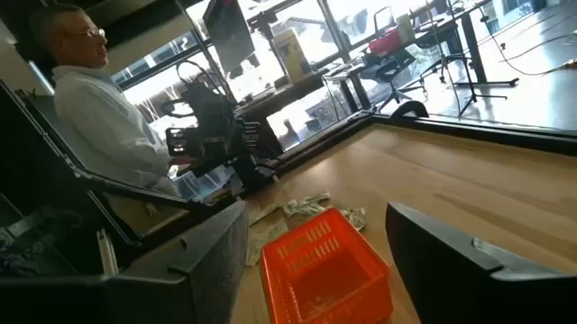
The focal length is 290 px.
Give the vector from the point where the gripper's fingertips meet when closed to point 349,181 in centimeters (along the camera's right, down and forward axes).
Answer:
(9.4, 1.5, 43.9)

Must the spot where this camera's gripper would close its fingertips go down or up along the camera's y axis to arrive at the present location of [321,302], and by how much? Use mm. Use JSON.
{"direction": "down", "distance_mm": 135}

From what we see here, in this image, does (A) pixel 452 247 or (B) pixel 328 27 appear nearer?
(A) pixel 452 247

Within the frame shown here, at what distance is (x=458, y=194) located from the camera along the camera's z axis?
378 millimetres

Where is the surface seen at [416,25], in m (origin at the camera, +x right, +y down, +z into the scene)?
(1.057, -1.190, 2.507)

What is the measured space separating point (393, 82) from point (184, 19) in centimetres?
227.1

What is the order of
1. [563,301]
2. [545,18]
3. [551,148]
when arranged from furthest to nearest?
[545,18], [551,148], [563,301]

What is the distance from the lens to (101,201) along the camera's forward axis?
79.8cm

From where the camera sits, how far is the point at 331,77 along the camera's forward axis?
249.3 cm

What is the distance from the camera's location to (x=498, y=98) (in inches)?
90.50

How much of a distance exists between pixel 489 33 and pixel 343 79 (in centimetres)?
179.1

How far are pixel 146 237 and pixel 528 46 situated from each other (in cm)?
360.8

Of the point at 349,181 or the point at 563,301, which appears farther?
the point at 349,181

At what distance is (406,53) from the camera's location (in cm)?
266.9

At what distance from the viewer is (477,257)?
0.065 meters

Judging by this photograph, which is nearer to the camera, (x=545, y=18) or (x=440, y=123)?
(x=440, y=123)

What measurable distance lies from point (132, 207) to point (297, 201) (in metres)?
0.568

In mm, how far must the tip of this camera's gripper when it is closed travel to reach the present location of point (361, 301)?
189

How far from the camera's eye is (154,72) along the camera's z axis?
3.050 metres

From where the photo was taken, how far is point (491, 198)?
347mm

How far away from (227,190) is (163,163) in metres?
0.253

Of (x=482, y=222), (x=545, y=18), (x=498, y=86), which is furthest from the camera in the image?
(x=545, y=18)

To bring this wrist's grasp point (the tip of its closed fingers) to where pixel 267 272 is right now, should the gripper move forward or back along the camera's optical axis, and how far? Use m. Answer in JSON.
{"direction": "forward", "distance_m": 0.216}

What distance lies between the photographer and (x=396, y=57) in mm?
2703

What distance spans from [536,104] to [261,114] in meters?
1.921

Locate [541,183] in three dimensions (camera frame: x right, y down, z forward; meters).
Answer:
(0.283, 0.022, 0.332)

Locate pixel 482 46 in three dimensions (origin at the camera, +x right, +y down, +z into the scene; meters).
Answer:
(1.809, -1.121, 2.772)
